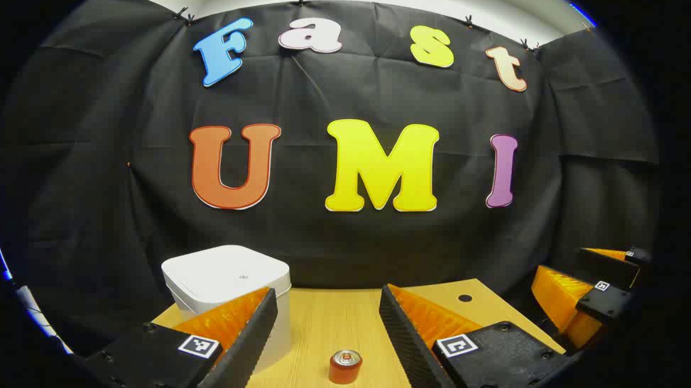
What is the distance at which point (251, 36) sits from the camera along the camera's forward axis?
616mm

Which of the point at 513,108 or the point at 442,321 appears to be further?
the point at 513,108

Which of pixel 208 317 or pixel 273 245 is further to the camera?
pixel 273 245

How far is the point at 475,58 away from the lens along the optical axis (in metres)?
0.65

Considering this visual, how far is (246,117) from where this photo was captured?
62.4 centimetres

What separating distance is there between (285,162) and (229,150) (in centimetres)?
18.7

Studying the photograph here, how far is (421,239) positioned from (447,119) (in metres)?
0.45

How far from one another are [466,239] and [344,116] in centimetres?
59.7

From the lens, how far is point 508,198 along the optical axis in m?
0.64

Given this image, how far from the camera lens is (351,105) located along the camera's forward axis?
63.2 cm

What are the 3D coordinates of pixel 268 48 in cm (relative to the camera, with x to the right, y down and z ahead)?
(-26.7, -59.6, 62.2)

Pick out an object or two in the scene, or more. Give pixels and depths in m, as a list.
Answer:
- orange pop can (345, 367): 0.284 m
- white bin (226, 290): 0.268 m

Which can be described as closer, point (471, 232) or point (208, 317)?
point (208, 317)

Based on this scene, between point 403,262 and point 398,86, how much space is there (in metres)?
0.65

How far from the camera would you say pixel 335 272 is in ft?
2.22

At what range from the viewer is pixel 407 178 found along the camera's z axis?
0.64m

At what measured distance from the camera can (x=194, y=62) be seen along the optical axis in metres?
0.59

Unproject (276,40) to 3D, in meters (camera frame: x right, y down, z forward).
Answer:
(-0.240, -0.639, 0.622)
